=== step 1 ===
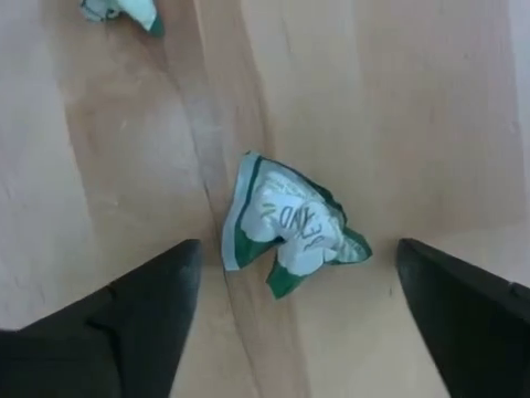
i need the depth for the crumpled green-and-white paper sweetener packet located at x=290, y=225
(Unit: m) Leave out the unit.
0.098
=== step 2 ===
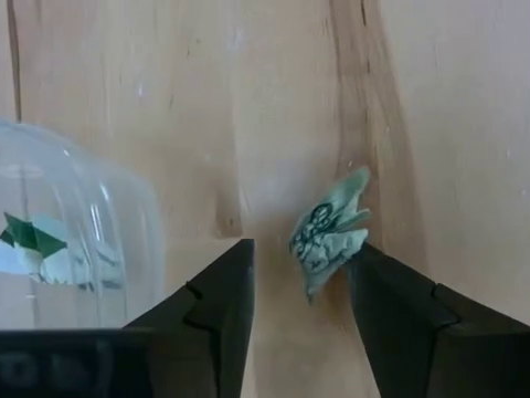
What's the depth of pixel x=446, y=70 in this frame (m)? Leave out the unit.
0.103
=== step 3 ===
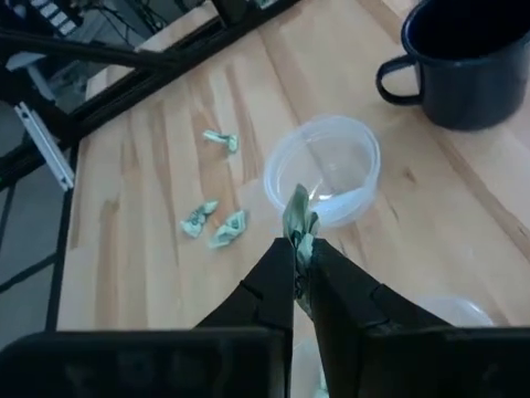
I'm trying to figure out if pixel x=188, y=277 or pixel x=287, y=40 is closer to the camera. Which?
pixel x=188, y=277
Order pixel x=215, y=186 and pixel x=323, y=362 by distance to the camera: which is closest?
pixel x=323, y=362
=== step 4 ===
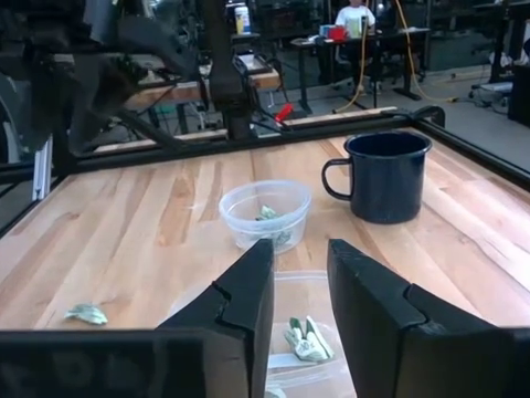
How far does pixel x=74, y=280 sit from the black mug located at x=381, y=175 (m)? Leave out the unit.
0.367
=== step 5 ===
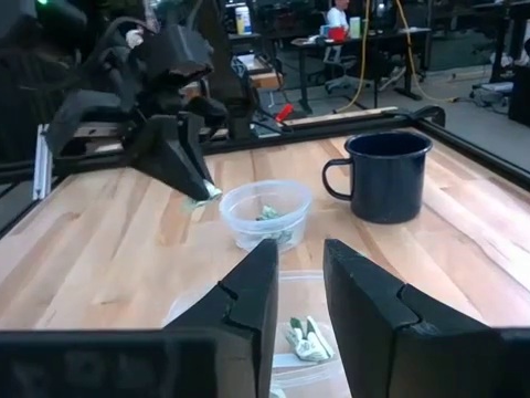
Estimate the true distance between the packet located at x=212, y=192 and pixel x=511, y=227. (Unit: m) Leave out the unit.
0.335
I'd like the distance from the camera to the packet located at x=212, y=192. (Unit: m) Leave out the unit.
0.315
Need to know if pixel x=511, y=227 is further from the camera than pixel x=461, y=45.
No
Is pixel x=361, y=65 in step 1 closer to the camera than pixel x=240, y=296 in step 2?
No
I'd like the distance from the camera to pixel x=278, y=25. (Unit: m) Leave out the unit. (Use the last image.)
3.747
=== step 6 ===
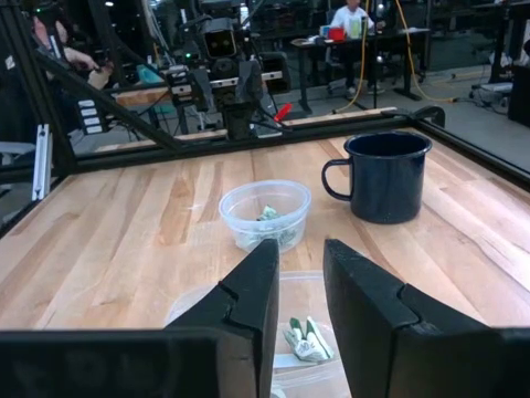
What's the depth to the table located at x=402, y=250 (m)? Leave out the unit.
0.383
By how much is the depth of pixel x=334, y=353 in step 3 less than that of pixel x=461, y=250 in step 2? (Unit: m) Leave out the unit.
0.026
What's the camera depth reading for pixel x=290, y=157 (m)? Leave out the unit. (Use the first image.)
0.106
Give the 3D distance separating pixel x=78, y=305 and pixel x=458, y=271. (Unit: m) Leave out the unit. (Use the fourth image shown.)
0.379
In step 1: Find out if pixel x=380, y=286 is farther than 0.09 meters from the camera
Yes
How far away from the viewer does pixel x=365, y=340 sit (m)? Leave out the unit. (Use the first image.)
0.113
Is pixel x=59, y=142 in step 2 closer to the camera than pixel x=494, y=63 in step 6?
Yes
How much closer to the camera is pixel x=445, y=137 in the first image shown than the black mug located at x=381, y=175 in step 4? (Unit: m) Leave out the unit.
0.300
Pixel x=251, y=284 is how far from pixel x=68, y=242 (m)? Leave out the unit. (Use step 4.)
0.490
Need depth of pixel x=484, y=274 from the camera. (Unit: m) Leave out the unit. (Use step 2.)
0.102
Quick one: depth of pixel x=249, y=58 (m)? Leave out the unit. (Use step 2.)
0.117
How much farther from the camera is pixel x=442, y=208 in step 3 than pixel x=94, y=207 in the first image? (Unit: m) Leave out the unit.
0.191
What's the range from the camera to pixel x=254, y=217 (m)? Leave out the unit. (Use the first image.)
0.099
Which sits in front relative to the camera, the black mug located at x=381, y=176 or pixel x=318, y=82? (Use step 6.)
black mug located at x=381, y=176
